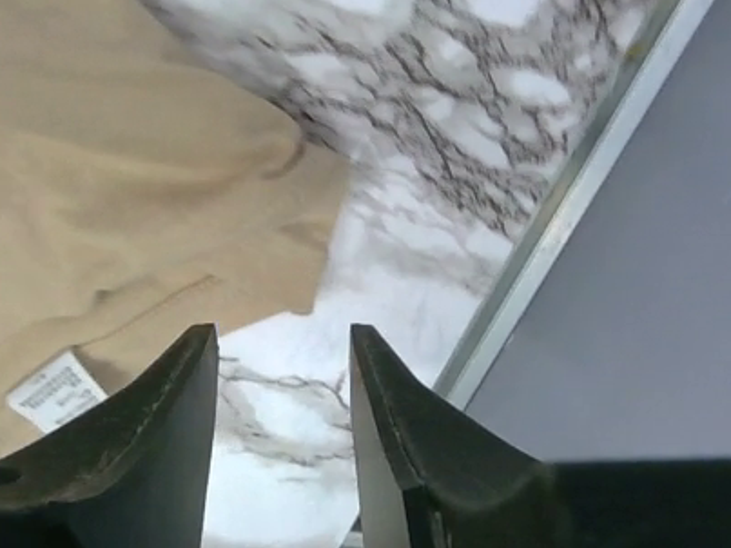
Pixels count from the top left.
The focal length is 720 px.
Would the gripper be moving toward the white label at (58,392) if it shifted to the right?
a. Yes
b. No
b. No
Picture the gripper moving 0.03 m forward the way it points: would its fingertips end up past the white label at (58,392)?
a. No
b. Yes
a. No
